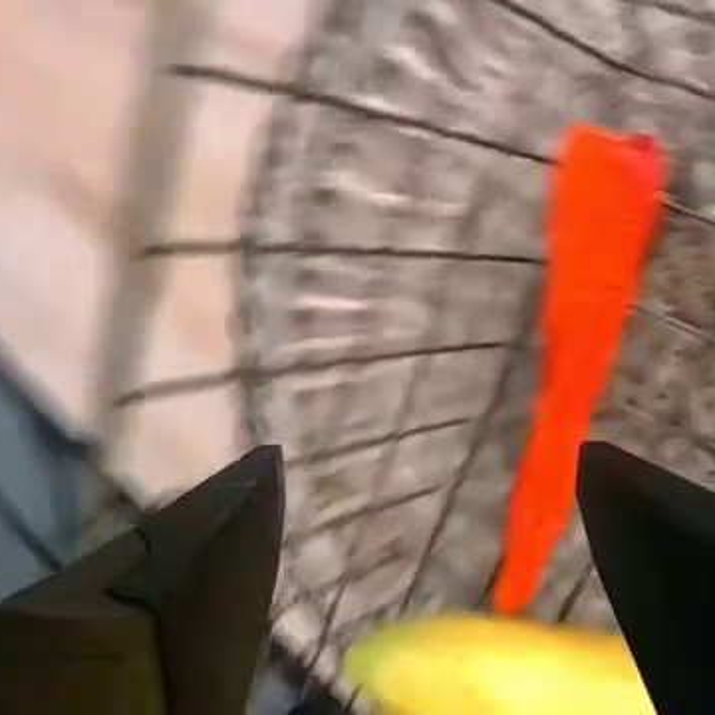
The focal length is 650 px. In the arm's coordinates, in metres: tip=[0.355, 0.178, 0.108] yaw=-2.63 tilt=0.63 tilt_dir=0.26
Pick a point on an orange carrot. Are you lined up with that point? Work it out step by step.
Orange carrot: pixel (576, 348)
Going straight down, the gripper lands at: (612, 361)
Gap right in the image ≈ -0.008 m
Gap up in the image ≈ 0.004 m
Image right, in the arm's axes = (cos(yaw), sin(yaw)) = (cos(-2.63), sin(-2.63)) = (-0.872, -0.490)
Image up, in the arm's axes = (-sin(yaw), cos(yaw)) = (0.490, -0.872)
Move = gap right * image right + gap up * image up = -0.008 * (-0.872, -0.490) + 0.004 * (0.490, -0.872) = (0.009, 0.000) m
Target = tip + move = (0.355, 0.178) + (0.009, 0.000) = (0.364, 0.178) m
Distance to move = sqrt(0.009^2 + 0.000^2) = 0.009 m
Lined up (within 0.02 m)? 0.009 < 0.02, so yes
